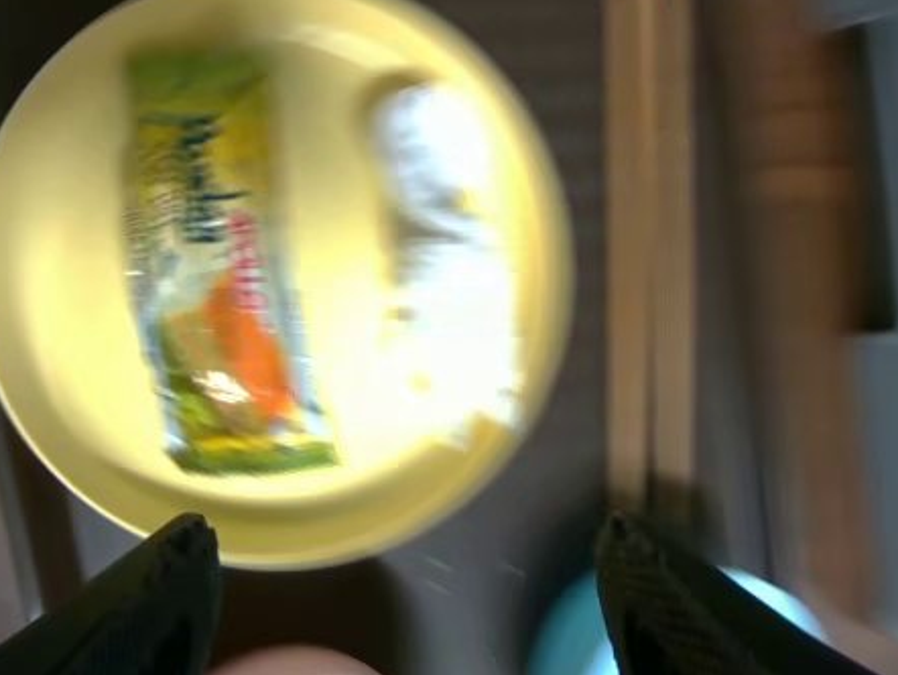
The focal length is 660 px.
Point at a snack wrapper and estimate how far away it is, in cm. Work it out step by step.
Location: (210, 285)
Edge pixels: (176, 53), (251, 471)
Span in pixels = √((251 − 176)² + (471 − 53)²) = 425 px
Real span ≈ 12.9 cm
Depth = focal length × real span ÷ span in pixels = 660 × 12.9 ÷ 425 = 20.0 cm
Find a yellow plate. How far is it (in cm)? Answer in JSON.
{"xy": [350, 39], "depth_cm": 21.9}
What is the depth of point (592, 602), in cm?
25.3
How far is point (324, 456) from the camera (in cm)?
22.3
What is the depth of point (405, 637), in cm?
24.1
